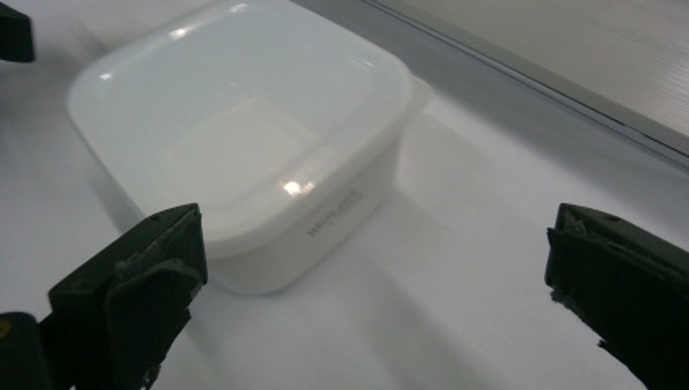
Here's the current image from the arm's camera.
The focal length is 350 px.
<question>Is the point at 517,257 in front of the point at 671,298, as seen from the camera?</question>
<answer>No</answer>
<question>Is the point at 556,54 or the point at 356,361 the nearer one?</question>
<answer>The point at 356,361</answer>
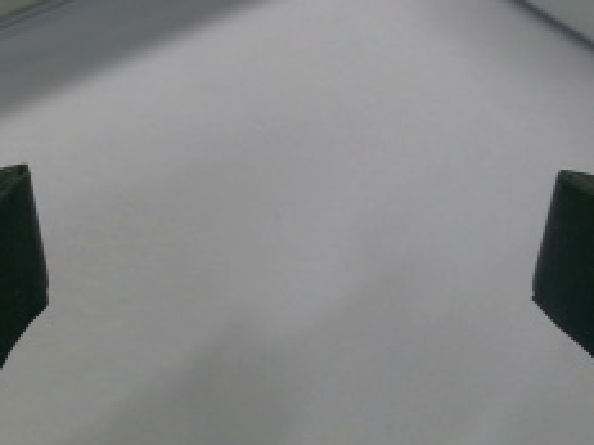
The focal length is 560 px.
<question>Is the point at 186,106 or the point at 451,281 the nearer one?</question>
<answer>The point at 451,281</answer>
